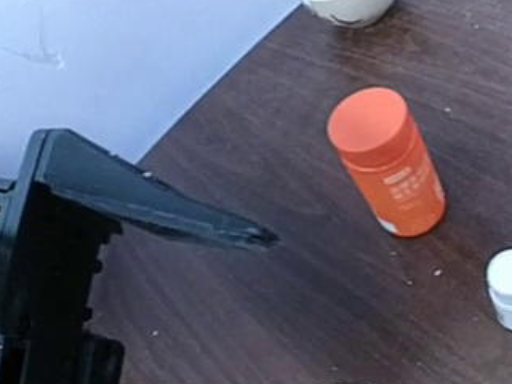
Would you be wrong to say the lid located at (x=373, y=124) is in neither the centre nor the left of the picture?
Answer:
No
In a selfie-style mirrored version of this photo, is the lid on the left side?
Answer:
Yes
